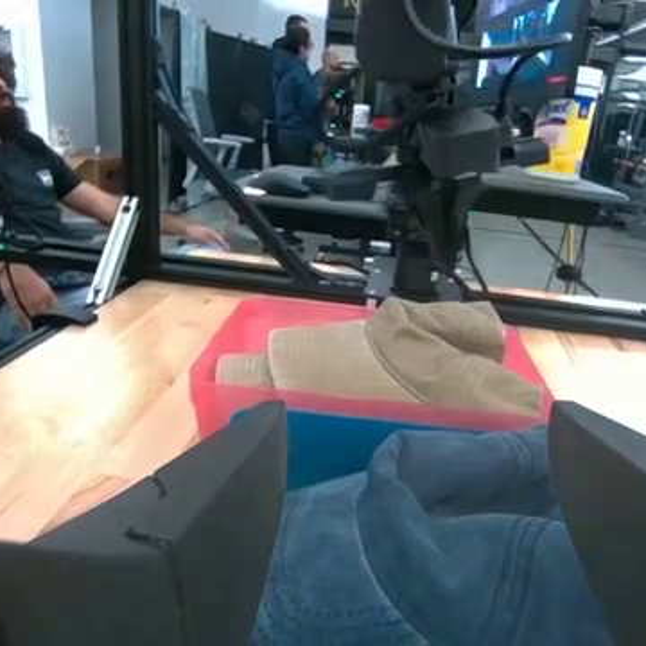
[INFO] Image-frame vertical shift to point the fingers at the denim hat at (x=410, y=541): Down
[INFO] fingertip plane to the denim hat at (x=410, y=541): 0.094 meters
